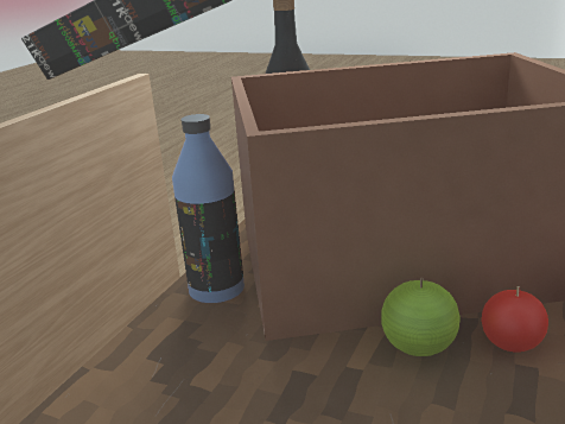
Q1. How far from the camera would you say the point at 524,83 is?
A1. 77.4 cm

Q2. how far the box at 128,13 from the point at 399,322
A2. 35.0 cm

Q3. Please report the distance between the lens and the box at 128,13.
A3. 43.2 cm

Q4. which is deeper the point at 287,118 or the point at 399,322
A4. the point at 287,118

